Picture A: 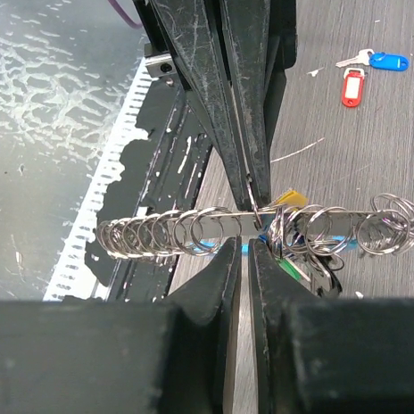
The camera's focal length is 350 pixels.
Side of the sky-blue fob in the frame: right.
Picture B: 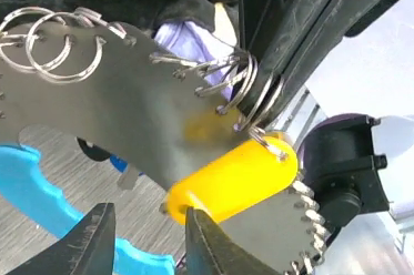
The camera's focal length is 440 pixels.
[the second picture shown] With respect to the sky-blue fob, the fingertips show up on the right side of the frame.
